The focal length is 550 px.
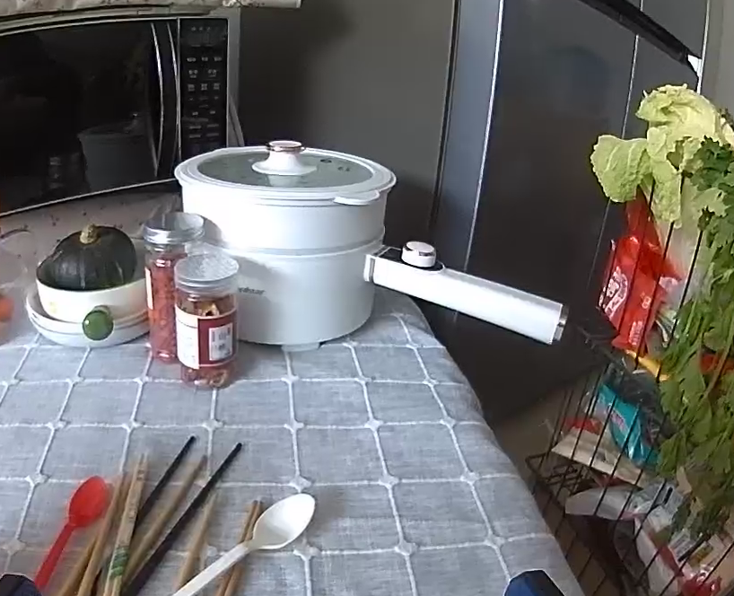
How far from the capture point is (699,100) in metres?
0.35

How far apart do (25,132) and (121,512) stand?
0.50m

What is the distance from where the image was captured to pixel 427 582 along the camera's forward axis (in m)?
0.34

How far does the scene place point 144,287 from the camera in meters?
0.54

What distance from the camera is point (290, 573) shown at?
0.33 meters

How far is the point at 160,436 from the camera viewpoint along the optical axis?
43.6 cm

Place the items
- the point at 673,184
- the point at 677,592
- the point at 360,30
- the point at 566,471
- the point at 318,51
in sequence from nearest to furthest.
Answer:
the point at 673,184, the point at 677,592, the point at 566,471, the point at 360,30, the point at 318,51

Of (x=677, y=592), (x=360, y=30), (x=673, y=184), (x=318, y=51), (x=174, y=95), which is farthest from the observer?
(x=318, y=51)

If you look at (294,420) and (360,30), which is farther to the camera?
(360,30)

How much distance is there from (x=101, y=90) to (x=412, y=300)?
0.52m

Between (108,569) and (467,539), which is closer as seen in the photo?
(108,569)

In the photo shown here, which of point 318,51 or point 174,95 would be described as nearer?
point 174,95

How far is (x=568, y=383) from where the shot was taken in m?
1.16

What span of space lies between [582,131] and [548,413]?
1.820 feet

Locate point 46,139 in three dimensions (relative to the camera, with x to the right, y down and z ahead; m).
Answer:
(-0.388, -0.222, 0.599)

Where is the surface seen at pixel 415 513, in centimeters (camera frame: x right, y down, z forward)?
(4.0, 16.1, 39.7)

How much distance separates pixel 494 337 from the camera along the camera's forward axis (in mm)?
854

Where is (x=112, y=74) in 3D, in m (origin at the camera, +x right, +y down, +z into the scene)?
(-0.307, -0.305, 0.623)

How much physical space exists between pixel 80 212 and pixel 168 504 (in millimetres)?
498

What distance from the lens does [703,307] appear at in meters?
0.30

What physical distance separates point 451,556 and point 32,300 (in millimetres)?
505

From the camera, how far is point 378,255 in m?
0.57

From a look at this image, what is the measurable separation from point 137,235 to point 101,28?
0.32 m
